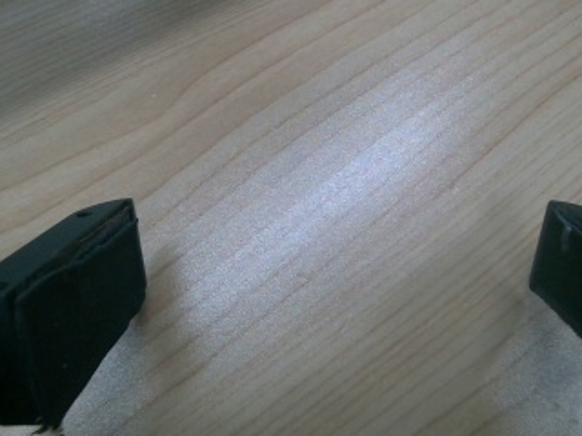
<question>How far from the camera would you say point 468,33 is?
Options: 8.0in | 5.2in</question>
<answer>5.2in</answer>
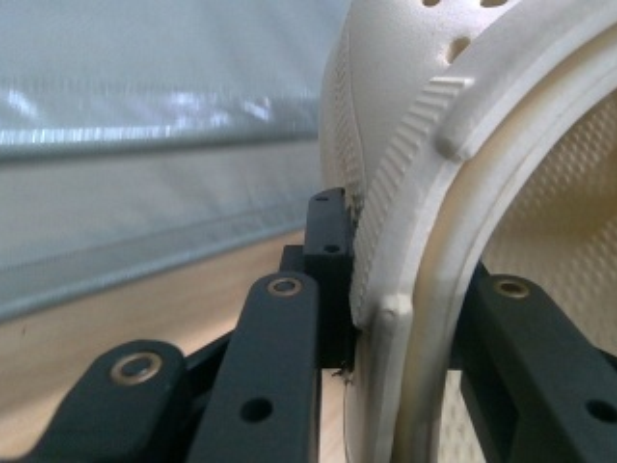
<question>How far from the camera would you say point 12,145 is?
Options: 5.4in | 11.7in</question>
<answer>11.7in</answer>
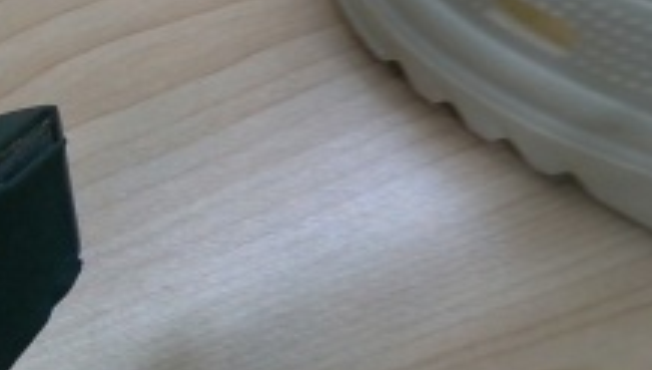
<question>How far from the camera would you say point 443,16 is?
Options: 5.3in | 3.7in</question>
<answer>5.3in</answer>
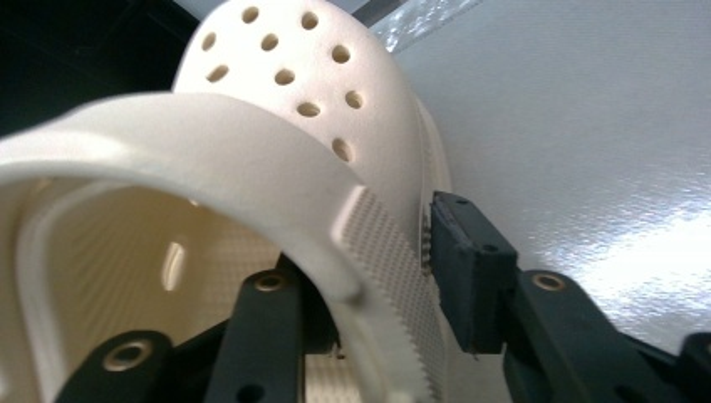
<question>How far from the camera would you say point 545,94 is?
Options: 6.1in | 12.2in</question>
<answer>6.1in</answer>
